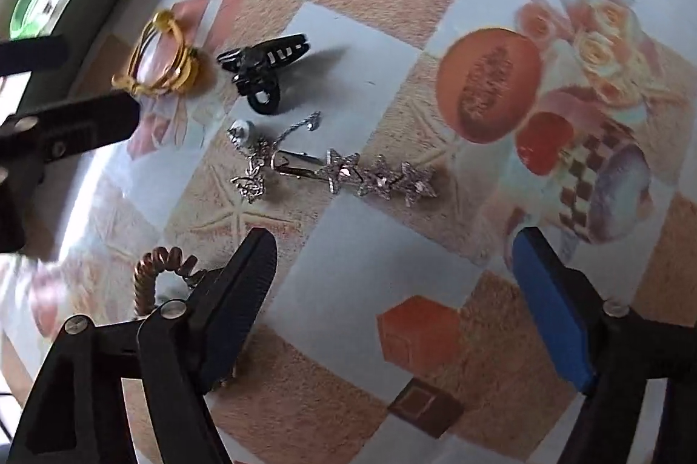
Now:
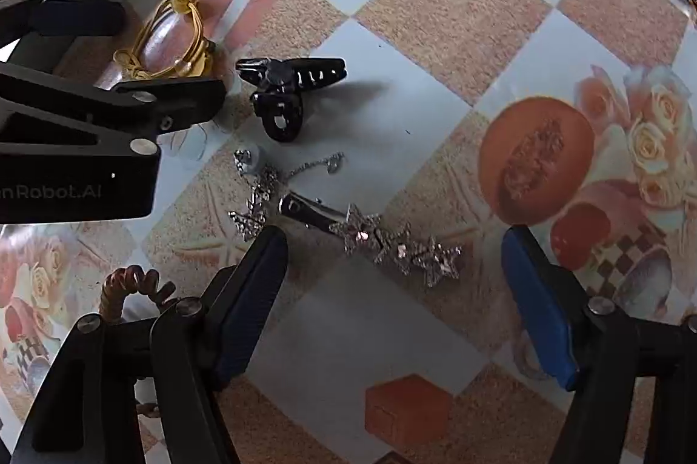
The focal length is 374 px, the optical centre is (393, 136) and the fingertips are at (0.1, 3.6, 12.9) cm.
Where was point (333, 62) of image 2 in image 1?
[296, 38]
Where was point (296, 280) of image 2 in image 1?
[297, 230]
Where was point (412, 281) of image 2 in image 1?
[396, 207]
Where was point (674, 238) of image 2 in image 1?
[642, 132]
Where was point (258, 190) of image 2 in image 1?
[254, 158]
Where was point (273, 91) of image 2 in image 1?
[250, 72]
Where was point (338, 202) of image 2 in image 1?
[321, 151]
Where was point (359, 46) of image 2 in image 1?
[317, 22]
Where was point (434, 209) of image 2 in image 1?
[405, 141]
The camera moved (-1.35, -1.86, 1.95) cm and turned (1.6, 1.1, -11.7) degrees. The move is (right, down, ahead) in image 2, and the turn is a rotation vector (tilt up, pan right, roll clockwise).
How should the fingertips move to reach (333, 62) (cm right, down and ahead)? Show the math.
Same point in image 1: (296, 38)
Lens distortion: too large to triangulate
Depth by eye ≈ 13.3 cm
Right of the camera = (x - centre x) · depth / focal length = (333 - 393) · 13.3 / 374 = -2.1 cm
Down from the camera = (y - centre y) · depth / focal length = (62 - 136) · 13.3 / 374 = -2.6 cm
From the fingertips = (right, down, depth) - fingertips = (-2.1, -2.6, 13.3) - (0.1, 3.6, 12.9) = (-2.2, -6.2, 0.4) cm
Between the fingers? no
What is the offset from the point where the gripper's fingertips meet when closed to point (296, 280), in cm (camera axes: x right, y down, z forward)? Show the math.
Same point in image 1: (297, 230)
Lens distortion: too large to triangulate
Depth by eye ≈ 12.1 cm
Right of the camera ≈ -3.4 cm
Down from the camera ≈ 5.0 cm
From the fingertips = (right, down, depth) - fingertips = (-3.4, 5.0, 12.1) - (0.1, 3.6, 12.9) = (-3.5, 1.4, -0.8) cm
Between the fingers? maybe
